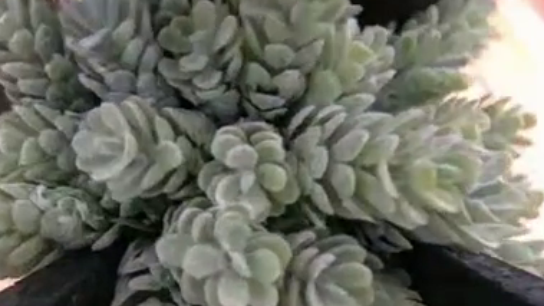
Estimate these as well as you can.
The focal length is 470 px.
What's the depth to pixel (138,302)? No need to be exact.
About 3 in.
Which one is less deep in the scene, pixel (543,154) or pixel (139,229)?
Pixel (139,229).
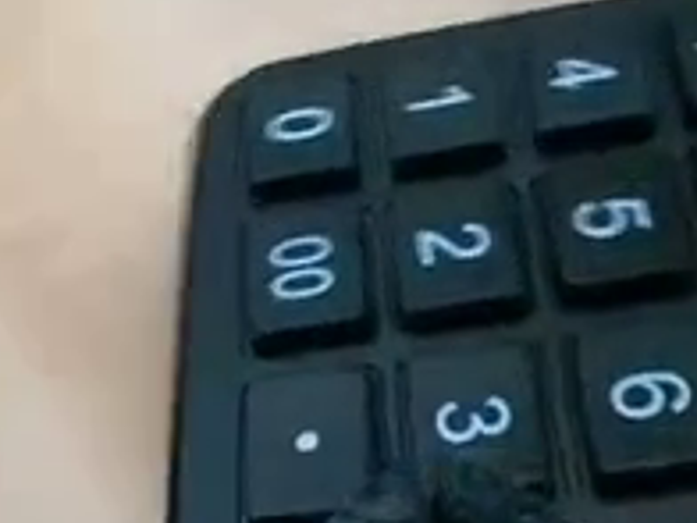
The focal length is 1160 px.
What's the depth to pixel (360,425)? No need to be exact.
About 5 in.
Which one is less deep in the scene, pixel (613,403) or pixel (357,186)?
Pixel (613,403).
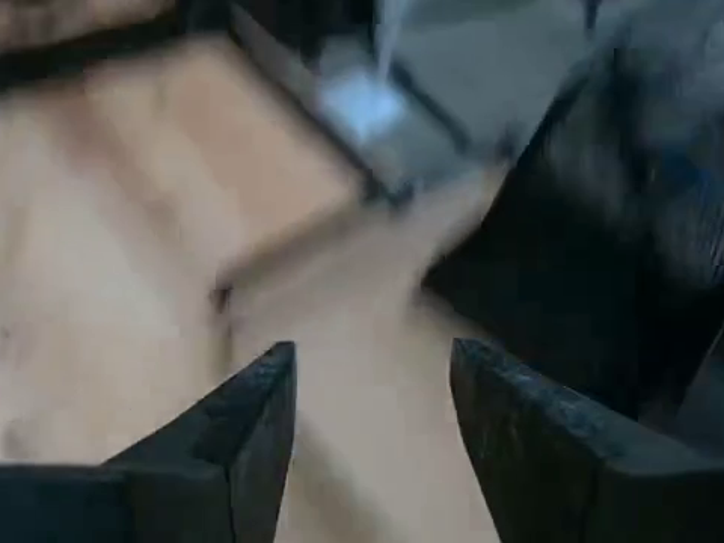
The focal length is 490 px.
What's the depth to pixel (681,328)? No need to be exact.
About 10 in.
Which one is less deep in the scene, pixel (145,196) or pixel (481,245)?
Pixel (481,245).
